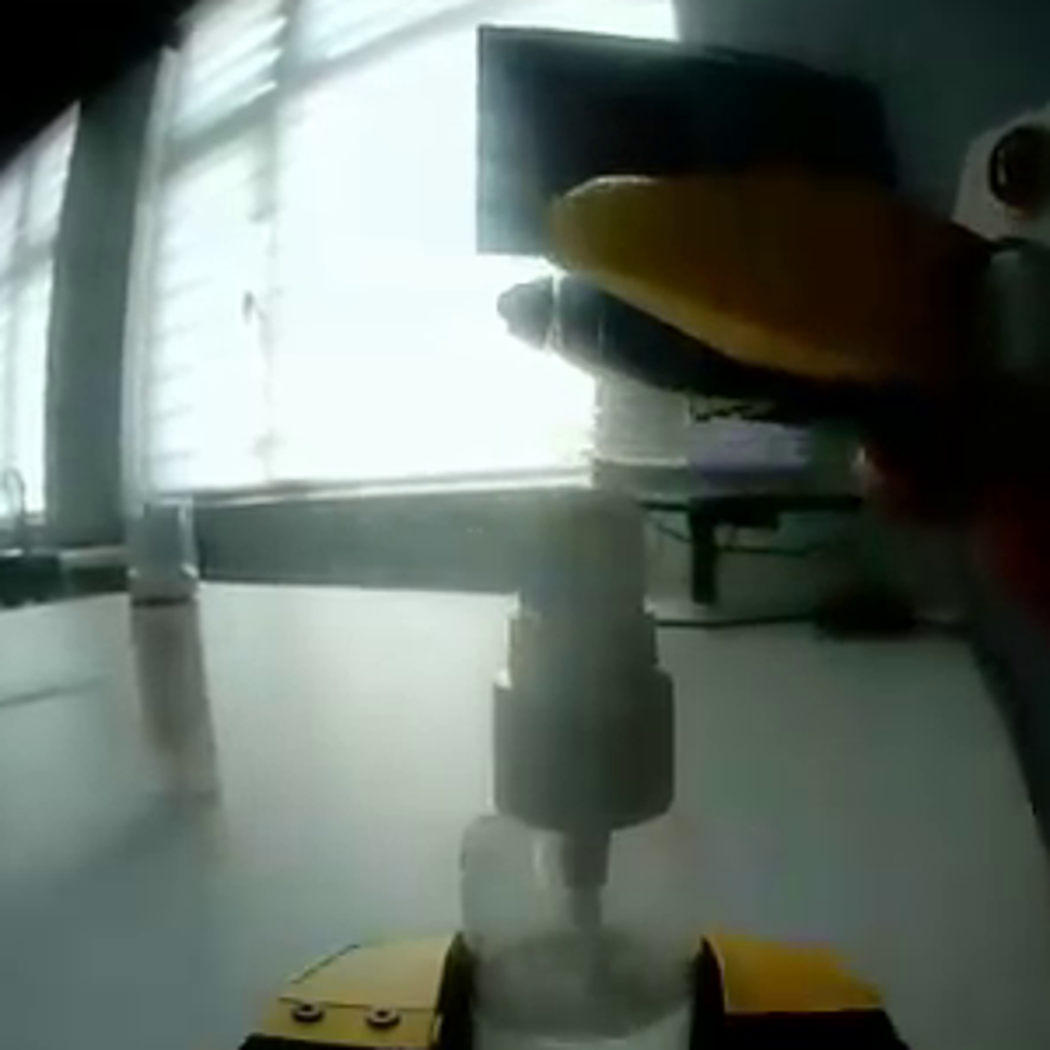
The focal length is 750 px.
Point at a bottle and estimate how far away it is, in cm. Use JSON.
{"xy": [579, 873], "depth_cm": 8.6}
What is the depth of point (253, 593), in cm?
104.9
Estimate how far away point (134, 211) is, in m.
1.971
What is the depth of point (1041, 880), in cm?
18.2
